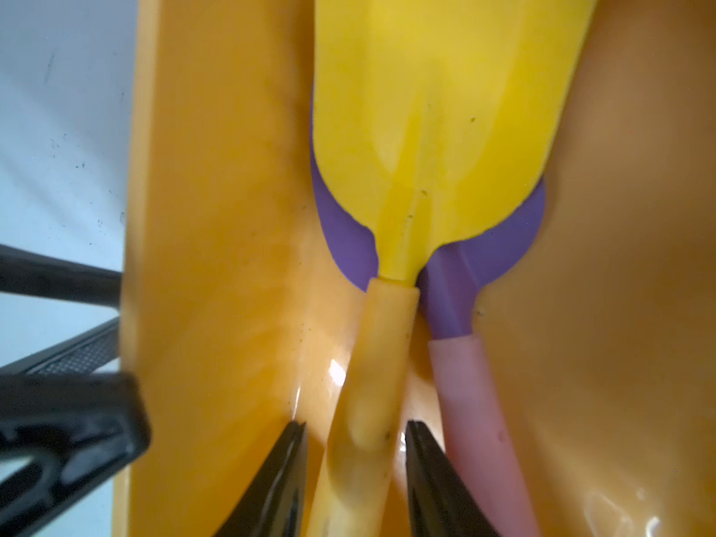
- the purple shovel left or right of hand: right
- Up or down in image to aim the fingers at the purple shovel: up
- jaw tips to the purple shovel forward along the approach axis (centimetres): 2
